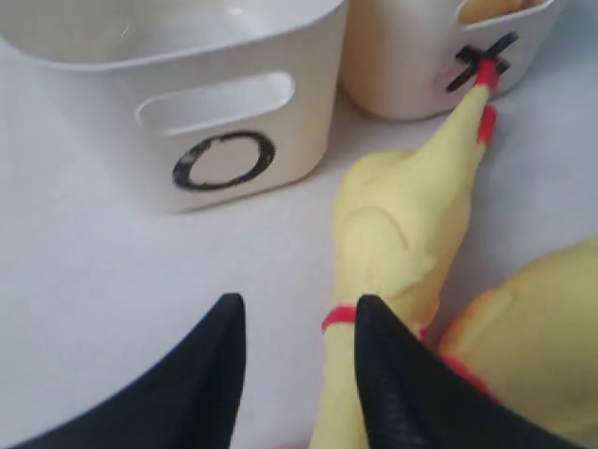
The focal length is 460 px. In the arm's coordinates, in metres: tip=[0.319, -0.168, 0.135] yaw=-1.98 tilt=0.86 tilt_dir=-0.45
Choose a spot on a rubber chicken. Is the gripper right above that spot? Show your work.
Rubber chicken: at (404, 203)
Where the gripper would land: (287, 397)
Error right in the picture ≈ 0.055 m
Error up in the picture ≈ 0.079 m
Picture right, in the arm's axes = (cos(yaw), sin(yaw)) = (cos(-1.98), sin(-1.98)) = (-0.398, -0.917)
Picture up, in the arm's axes = (-sin(yaw), cos(yaw)) = (0.917, -0.398)
Move = error right × picture right + error up × picture up = 0.055 × (-0.398, -0.917) + 0.079 × (0.917, -0.398) = (0.051, -0.082) m
Target = tip + move = (0.319, -0.168) + (0.051, -0.082) = (0.370, -0.250) m
Distance to move = √(0.051² + (-0.082)²) = 0.097 m
Lined up (within 0.02 m)? 0.097 ≥ 0.02, so no
